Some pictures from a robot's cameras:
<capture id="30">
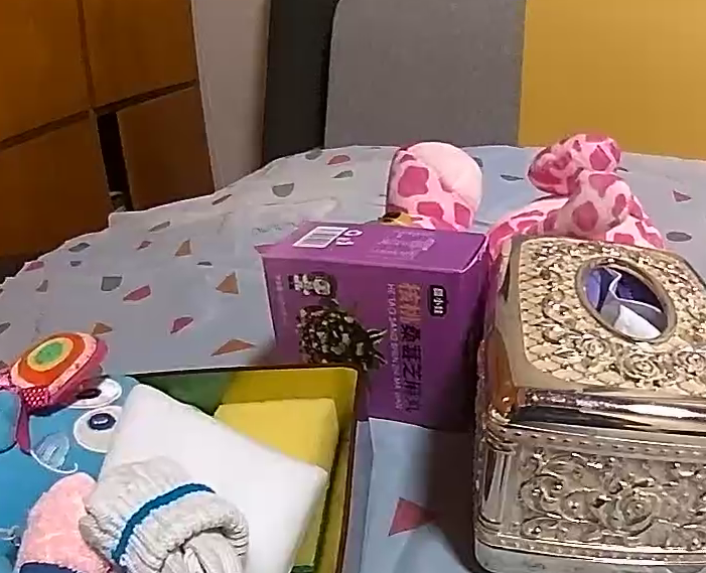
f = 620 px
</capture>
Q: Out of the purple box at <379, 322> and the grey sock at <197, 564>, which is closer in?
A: the grey sock
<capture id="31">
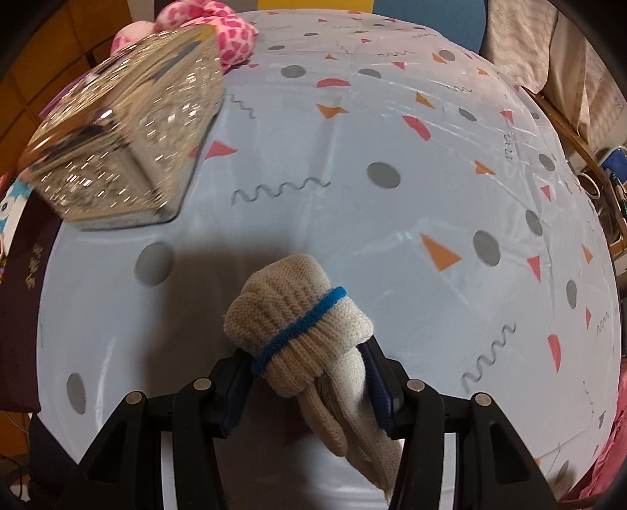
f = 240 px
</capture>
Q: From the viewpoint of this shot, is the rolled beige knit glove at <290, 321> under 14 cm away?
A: yes
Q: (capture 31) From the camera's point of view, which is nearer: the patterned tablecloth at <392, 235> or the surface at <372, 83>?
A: the patterned tablecloth at <392, 235>
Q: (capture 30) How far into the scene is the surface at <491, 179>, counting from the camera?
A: 75.0 cm
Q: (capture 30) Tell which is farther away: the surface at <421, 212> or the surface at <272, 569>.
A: the surface at <421, 212>
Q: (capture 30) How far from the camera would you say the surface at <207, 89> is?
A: 156.7 cm
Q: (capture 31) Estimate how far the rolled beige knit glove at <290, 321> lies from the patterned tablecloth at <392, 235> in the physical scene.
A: 9.6 cm
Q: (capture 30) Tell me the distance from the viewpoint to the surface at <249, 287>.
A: 56.2 cm
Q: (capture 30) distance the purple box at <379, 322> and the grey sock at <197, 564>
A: 17.8 cm
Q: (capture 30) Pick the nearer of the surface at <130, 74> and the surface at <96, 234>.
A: the surface at <96, 234>
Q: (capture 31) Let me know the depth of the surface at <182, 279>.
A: 13.2 cm
